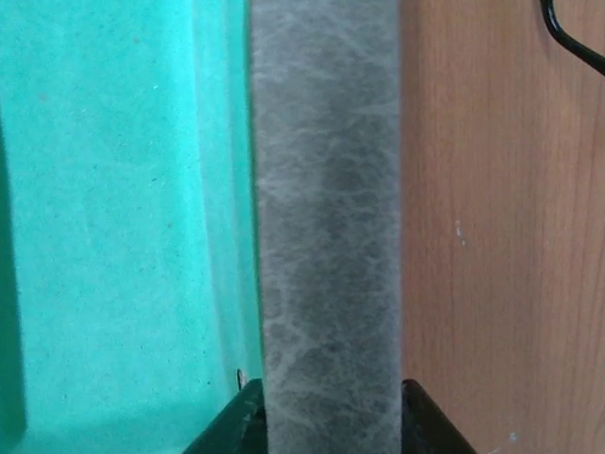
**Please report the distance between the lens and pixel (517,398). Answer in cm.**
about 18.5 cm

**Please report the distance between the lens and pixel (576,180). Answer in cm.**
about 18.4 cm

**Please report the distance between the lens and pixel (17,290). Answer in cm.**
about 11.1 cm

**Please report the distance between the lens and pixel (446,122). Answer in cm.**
about 15.8 cm

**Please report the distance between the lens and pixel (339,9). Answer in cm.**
about 5.1 cm

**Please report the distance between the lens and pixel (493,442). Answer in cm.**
about 18.2 cm

